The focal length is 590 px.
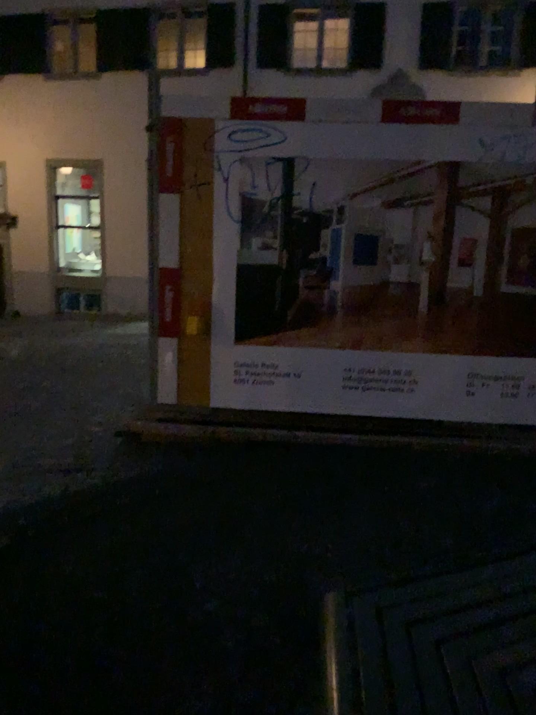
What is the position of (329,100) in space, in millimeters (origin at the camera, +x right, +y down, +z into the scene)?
(418, -1665, 3953)

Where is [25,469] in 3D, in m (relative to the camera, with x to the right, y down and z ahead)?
(-1.59, 0.79, 3.89)

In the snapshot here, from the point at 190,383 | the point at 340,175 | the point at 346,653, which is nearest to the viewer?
the point at 346,653

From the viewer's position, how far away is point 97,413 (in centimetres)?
499

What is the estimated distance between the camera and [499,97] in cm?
383

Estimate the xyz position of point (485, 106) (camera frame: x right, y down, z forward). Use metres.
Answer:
(1.43, -1.59, 3.85)

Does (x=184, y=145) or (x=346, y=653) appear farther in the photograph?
(x=184, y=145)

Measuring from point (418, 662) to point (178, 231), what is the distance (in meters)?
3.26

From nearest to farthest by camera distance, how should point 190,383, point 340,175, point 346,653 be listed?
point 346,653 < point 340,175 < point 190,383

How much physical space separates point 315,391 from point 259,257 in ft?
3.37

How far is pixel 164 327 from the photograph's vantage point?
424 centimetres

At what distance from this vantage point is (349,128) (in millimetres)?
3936

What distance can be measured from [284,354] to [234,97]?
5.84 feet

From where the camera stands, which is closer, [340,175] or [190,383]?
[340,175]

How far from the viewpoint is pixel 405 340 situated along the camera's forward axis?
13.5ft

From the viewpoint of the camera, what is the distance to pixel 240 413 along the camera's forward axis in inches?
168

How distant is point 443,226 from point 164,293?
1982mm

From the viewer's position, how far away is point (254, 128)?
3969mm

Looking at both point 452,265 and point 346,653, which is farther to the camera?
point 452,265

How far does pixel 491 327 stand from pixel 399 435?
3.23 ft

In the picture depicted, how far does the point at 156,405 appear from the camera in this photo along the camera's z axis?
4.34 m

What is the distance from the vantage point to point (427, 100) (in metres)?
3.90

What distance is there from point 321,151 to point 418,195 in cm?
72
